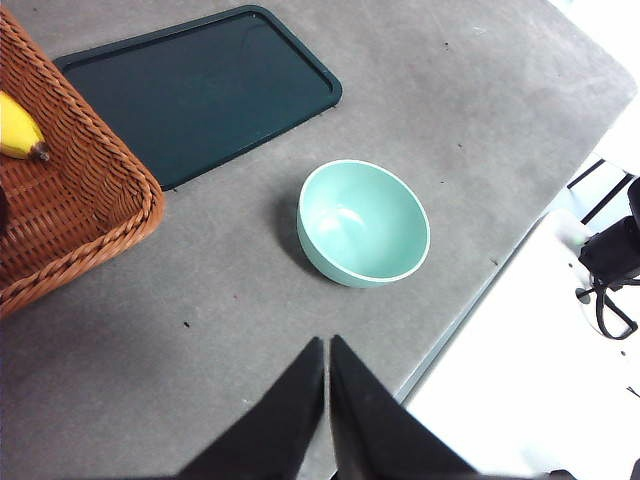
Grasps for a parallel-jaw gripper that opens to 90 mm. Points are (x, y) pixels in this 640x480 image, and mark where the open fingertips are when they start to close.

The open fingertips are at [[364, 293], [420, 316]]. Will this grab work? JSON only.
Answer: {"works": false, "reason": "finger_hits_object"}

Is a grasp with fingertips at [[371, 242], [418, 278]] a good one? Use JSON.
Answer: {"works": true}

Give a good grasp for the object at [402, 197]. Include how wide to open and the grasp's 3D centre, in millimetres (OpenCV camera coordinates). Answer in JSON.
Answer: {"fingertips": [[268, 202], [323, 230]], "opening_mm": 55, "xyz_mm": [-28, -22, 402]}

